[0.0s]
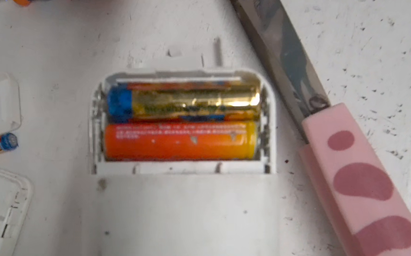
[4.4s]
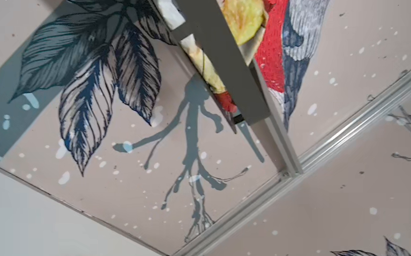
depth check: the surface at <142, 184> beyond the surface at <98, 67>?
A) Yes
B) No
A) Yes
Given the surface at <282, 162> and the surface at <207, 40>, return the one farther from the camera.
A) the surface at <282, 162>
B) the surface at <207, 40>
A) the surface at <282, 162>
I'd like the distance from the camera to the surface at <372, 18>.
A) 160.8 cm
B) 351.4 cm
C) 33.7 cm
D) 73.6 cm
D) 73.6 cm
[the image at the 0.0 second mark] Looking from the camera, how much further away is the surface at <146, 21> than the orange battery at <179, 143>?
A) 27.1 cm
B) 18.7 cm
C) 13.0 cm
C) 13.0 cm
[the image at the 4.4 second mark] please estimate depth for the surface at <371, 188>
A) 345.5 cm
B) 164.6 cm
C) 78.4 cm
C) 78.4 cm
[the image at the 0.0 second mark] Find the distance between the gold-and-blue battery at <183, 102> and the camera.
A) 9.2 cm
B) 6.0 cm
A) 9.2 cm
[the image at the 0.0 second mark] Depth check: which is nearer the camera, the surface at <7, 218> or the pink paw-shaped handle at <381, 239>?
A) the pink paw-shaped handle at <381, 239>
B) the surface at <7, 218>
A) the pink paw-shaped handle at <381, 239>
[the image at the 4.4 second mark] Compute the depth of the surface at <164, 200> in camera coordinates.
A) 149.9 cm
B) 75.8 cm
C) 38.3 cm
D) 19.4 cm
B) 75.8 cm
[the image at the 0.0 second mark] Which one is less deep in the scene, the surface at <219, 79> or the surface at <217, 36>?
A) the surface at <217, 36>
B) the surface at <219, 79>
B) the surface at <219, 79>
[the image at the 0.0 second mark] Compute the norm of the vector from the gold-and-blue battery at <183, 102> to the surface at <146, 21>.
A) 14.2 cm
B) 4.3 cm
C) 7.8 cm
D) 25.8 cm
A) 14.2 cm
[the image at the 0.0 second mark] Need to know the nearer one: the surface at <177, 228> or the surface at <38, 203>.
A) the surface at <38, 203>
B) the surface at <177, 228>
B) the surface at <177, 228>
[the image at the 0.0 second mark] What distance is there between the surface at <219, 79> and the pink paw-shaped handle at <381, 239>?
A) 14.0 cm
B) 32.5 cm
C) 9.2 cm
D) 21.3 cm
C) 9.2 cm
